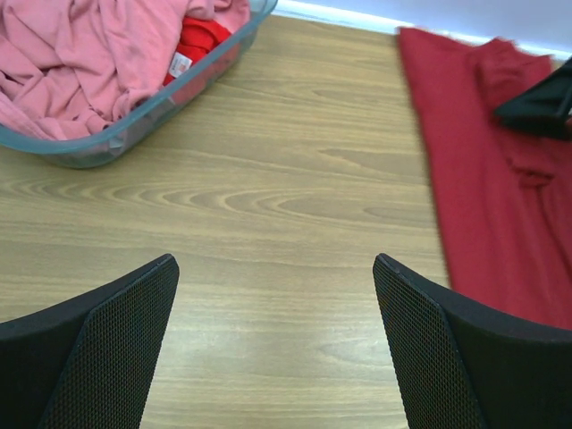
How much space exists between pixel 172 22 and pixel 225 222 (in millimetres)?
222

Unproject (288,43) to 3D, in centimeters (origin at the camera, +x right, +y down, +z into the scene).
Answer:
(0.0, -24.4, 48.5)

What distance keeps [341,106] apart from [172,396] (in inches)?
14.67

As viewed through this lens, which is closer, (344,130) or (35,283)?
(35,283)

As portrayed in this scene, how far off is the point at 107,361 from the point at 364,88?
459 millimetres

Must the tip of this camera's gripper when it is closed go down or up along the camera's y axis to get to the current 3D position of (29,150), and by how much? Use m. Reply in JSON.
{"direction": "up", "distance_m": 0.073}

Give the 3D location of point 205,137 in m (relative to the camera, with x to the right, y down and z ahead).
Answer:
(-0.095, -0.093, 0.400)

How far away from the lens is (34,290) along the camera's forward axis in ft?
1.004

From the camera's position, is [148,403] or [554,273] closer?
[148,403]

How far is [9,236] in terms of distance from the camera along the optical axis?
1.057 feet

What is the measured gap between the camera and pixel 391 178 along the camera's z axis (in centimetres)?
41.5

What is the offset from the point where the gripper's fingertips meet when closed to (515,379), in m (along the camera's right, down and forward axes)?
(0.044, 0.008, -0.091)

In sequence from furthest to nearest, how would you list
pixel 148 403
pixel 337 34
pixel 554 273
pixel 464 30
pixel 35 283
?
pixel 464 30
pixel 337 34
pixel 554 273
pixel 35 283
pixel 148 403

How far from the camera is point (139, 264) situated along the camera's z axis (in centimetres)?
33.0

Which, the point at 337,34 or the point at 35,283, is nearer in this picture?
the point at 35,283

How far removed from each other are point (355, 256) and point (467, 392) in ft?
0.968

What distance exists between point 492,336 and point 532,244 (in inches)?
16.26

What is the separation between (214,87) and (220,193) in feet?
0.493

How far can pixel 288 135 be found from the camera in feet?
1.374

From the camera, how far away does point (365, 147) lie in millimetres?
429

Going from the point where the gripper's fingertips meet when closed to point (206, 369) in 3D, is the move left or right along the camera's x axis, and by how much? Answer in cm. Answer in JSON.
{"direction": "left", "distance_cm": 6.5}

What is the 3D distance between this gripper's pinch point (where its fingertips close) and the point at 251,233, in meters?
0.213

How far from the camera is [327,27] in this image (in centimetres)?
51.2

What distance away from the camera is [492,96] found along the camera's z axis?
0.489 meters

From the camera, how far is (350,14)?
1.735 ft

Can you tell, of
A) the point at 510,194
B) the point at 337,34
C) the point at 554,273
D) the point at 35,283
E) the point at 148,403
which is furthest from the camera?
the point at 337,34

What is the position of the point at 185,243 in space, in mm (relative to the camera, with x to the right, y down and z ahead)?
(-101, 24, 345)
